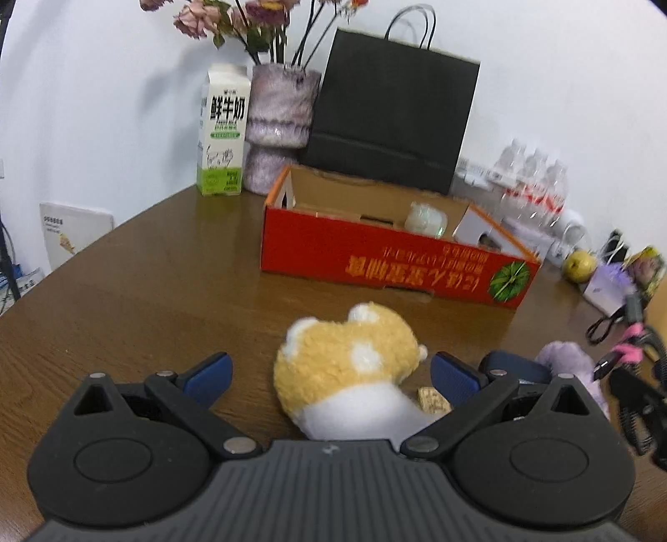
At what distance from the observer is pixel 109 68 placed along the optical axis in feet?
1.705

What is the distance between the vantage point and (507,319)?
329mm

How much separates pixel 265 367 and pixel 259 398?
2.9 centimetres

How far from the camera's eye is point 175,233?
0.360 meters

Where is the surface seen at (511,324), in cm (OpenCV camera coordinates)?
(21.2, 5.5, 32.2)

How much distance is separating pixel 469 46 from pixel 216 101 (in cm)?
50.7

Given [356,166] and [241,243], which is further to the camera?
[356,166]

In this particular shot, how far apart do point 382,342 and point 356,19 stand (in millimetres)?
627

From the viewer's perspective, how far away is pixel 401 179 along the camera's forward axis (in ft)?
1.680

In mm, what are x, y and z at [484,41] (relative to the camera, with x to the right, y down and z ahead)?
(317, -491, 448)

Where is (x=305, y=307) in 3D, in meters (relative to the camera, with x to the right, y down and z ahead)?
(-0.024, 0.027, 0.282)

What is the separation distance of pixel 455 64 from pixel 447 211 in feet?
0.876

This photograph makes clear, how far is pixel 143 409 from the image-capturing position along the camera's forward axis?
80 millimetres

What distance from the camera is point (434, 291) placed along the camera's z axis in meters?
0.338

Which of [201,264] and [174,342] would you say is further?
[201,264]

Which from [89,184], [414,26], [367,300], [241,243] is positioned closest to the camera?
[367,300]

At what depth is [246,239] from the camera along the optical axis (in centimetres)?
38.3

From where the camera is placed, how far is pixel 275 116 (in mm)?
469

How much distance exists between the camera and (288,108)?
1.528 feet

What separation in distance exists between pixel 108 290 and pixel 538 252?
26.93 inches

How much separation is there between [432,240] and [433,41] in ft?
1.583

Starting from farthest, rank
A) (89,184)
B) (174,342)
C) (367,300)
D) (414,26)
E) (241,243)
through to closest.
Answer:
(89,184) → (414,26) → (241,243) → (367,300) → (174,342)

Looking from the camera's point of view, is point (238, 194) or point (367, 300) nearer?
point (367, 300)
